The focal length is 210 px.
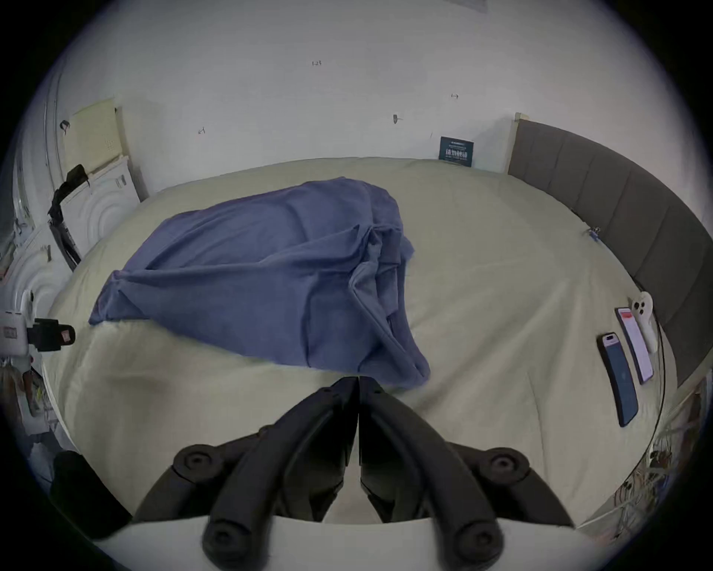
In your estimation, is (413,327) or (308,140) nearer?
(413,327)

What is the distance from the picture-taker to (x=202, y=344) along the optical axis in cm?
20.4

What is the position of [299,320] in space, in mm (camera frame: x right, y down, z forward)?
(-58, 35, 207)

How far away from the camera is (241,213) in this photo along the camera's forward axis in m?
0.363

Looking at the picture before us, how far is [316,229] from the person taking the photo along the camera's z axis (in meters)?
0.303

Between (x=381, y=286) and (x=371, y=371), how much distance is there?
0.090 metres

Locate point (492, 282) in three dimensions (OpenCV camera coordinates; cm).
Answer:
(18.2, -0.5, 24.5)

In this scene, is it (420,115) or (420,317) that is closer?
(420,317)

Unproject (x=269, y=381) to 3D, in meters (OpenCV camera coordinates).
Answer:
(-0.082, 0.089, 0.175)

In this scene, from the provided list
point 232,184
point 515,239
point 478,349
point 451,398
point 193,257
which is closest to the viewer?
point 451,398

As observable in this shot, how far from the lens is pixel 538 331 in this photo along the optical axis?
189mm

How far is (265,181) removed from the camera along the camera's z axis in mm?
578

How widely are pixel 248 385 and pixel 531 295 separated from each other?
0.359 meters

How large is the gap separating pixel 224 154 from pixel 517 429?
133.9 cm

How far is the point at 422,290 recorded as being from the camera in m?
0.239

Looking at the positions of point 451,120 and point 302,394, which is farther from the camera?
point 451,120

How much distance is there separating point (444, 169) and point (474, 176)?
0.367 ft

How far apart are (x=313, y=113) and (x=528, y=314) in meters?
1.029

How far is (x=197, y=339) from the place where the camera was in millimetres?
204

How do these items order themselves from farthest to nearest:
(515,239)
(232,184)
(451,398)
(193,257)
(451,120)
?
(451,120) > (232,184) > (515,239) > (193,257) > (451,398)

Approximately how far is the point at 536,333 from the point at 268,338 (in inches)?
12.00

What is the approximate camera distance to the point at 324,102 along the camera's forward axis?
2.235 feet

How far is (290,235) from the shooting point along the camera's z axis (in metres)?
0.303
